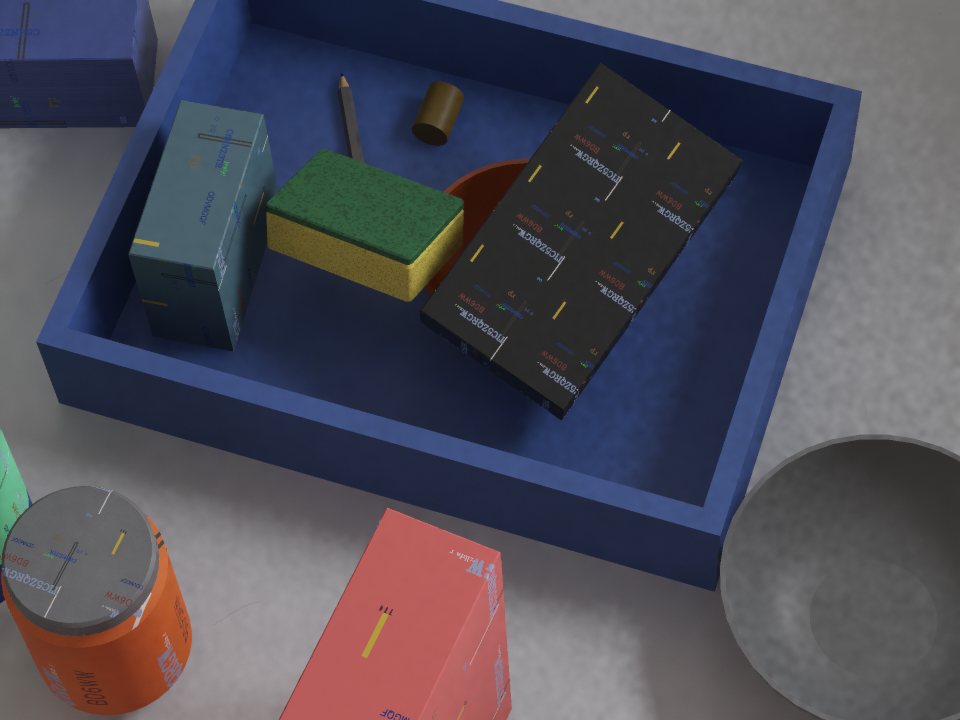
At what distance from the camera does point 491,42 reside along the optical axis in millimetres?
1637

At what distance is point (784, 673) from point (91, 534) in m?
0.382

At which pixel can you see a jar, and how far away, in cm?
(96, 600), 138.9 cm

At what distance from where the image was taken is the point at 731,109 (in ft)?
5.299

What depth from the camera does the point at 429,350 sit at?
1.589 metres

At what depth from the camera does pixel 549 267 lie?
1514mm

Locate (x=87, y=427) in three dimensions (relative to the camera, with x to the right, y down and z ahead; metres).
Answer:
(-0.230, 0.039, 1.577)

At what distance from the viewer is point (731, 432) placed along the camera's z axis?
147.6 centimetres

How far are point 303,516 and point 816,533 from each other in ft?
0.957

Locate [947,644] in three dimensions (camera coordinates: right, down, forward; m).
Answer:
(0.258, 0.157, 1.487)

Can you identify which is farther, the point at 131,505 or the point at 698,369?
the point at 698,369

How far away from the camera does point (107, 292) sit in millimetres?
1574

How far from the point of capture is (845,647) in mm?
1490

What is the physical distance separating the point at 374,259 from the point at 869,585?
333 millimetres

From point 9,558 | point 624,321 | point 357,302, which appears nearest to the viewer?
point 9,558

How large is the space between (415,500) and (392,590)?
24.8cm

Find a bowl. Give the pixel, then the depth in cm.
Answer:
(852, 579), 150.9 cm

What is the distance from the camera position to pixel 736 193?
1.633 meters

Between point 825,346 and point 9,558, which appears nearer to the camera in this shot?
point 9,558
